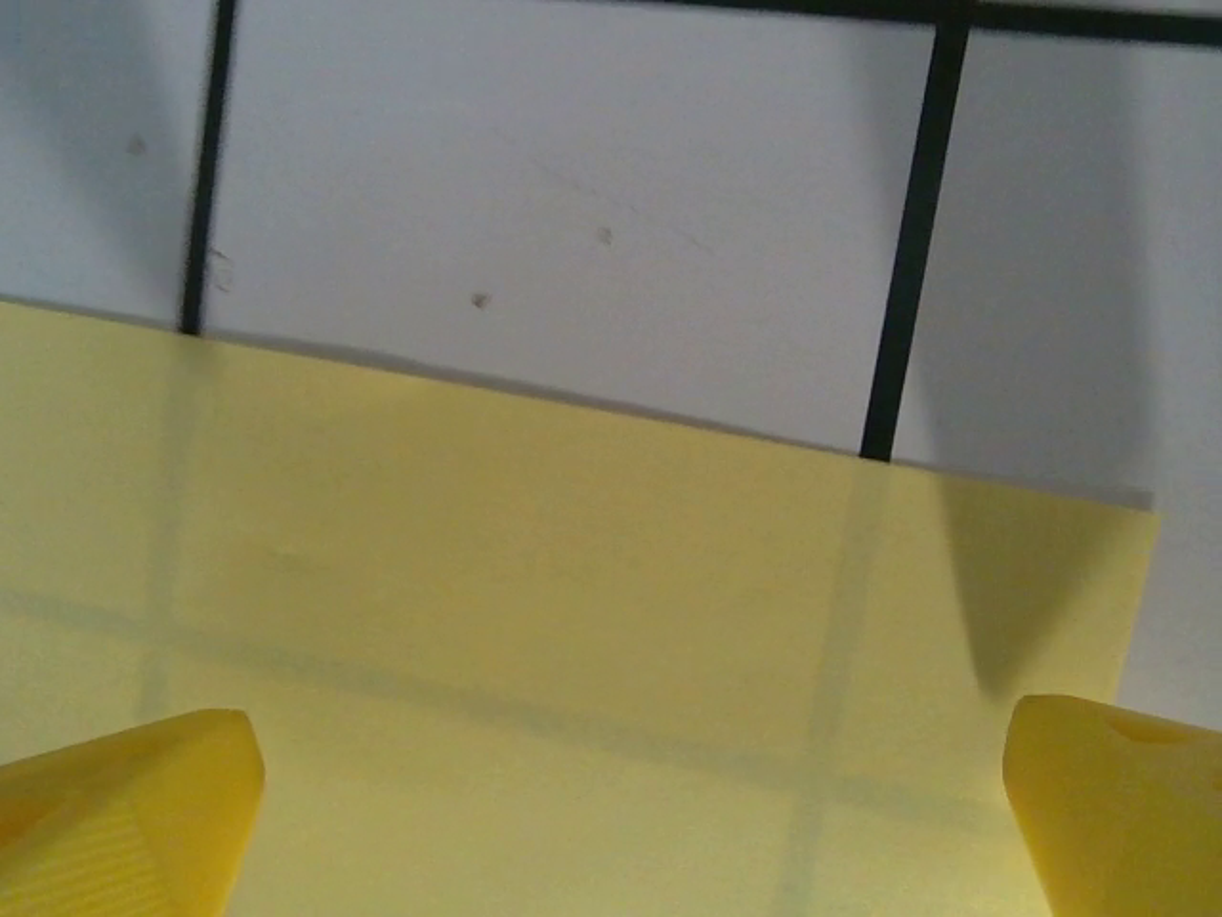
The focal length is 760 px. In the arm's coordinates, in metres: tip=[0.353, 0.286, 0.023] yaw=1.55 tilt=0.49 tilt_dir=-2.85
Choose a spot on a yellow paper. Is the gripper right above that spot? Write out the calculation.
Yellow paper: at (562, 660)
Going straight down, the gripper lands at: (639, 715)
Error right in the picture ~ -0.010 m
Error up in the picture ~ 0.008 m
Picture right, in the arm's axes = (cos(yaw), sin(yaw)) = (cos(1.55), sin(1.55)) = (0.021, 1.000)
Picture up, in the arm's axes = (-sin(yaw), cos(yaw)) = (-1.000, 0.021)
Move = error right * picture right + error up * picture up = -0.010 * (0.021, 1.000) + 0.008 * (-1.000, 0.021) = (-0.008, -0.010) m
New position = tip + move = (0.353, 0.286) + (-0.008, -0.010) = (0.345, 0.276) m
Distance to move = sqrt((-0.008)**2 + (-0.010)**2) = 0.013 m
Lined up (within 0.02 m)? 0.013 < 0.02, so yes
